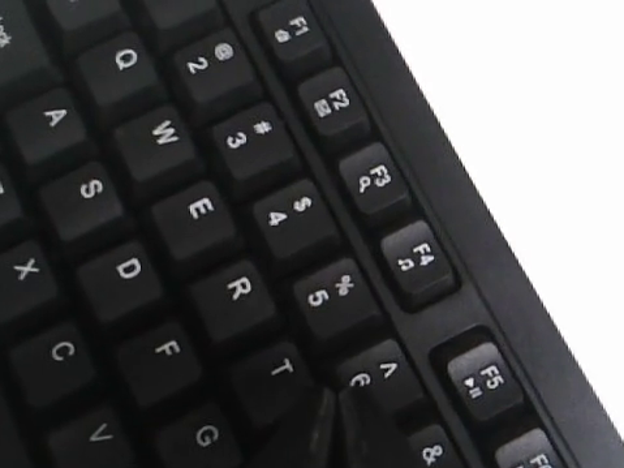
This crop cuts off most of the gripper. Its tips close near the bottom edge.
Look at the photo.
To center the keyboard near [196, 211] on the gripper's axis, what sideways and vertical motion is required? Answer in a sentence. Correction is 29mm left and 41mm up.
